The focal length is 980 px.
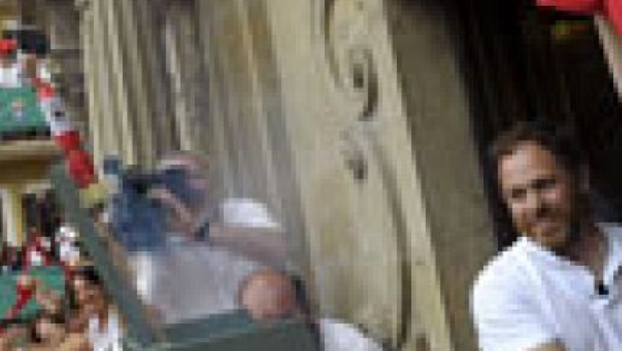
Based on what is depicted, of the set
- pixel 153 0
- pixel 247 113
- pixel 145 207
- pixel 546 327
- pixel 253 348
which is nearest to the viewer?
pixel 546 327

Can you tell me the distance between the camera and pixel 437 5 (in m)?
3.30

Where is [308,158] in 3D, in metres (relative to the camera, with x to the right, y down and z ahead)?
(-0.01, -0.07, 4.09)

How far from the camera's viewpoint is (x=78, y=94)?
8.93 meters

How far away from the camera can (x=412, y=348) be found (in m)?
3.45

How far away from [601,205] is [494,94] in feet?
2.26

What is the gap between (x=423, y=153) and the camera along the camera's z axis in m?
3.22

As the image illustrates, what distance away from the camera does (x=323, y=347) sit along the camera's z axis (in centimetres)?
341

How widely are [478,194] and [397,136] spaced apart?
1.10 feet

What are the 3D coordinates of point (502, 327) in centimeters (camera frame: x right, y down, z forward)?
(47, 37, 234)

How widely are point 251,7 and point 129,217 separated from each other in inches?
48.1

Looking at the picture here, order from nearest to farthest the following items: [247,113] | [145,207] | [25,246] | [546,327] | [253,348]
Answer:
[546,327]
[253,348]
[145,207]
[247,113]
[25,246]

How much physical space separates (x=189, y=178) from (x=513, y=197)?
6.83 ft

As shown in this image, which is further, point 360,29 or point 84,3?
point 84,3

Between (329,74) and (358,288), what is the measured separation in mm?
840

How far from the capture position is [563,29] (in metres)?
3.89

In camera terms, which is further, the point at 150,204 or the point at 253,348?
the point at 150,204

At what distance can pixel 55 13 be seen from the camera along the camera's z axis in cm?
825

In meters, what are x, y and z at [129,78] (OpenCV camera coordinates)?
(-0.98, -0.52, 5.37)

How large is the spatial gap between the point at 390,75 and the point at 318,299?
1333 mm

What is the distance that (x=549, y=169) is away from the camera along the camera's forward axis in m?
2.36

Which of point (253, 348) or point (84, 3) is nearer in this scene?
point (253, 348)

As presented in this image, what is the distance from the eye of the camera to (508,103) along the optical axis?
139 inches
